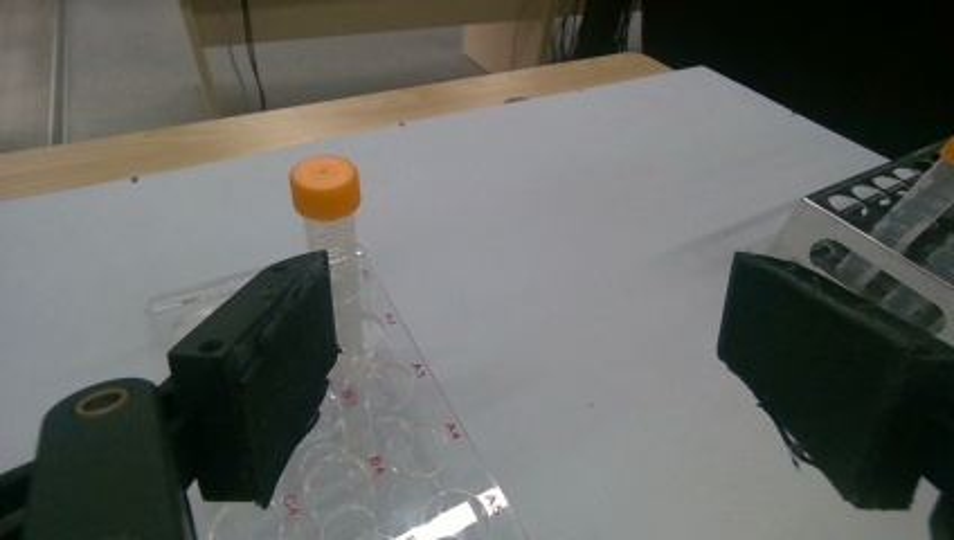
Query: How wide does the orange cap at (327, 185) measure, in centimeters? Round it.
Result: It measures about 2 centimeters.
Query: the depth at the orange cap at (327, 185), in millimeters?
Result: Around 145 millimeters.
